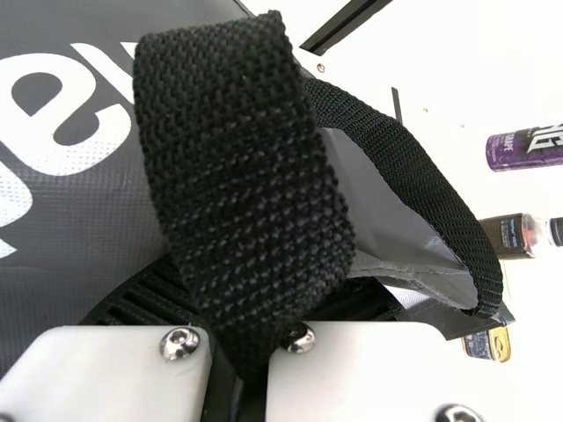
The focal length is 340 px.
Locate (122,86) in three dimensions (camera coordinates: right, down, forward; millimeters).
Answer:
(-135, -101, 289)

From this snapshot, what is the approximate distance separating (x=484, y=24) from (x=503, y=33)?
0.04 metres

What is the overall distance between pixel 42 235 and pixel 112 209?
49 mm

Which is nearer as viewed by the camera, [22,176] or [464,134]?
[22,176]

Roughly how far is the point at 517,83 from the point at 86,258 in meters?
0.67

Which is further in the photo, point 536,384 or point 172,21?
point 536,384

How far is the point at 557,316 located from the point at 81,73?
0.79 meters

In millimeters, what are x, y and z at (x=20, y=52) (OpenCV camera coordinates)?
(-193, -113, 251)

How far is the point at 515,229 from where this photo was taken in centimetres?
46.3

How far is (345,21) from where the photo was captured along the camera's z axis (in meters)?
0.40

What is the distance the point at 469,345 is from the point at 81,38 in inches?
24.50

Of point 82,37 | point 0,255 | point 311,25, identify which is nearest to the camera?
point 0,255

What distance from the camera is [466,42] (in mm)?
452

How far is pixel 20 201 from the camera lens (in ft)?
0.77

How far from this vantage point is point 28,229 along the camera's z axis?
0.24 metres

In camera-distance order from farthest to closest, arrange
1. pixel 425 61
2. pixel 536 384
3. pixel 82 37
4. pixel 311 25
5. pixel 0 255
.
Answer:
1. pixel 536 384
2. pixel 425 61
3. pixel 311 25
4. pixel 82 37
5. pixel 0 255

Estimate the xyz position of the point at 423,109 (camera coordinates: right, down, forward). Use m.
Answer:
(0.249, -0.168, 0.598)

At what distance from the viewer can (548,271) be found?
61.3cm

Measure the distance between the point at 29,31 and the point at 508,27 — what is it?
512 millimetres

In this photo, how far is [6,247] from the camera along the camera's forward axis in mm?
226

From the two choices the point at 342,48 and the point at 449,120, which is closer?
the point at 342,48

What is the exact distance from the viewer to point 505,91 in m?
0.59

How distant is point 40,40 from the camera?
0.26 meters
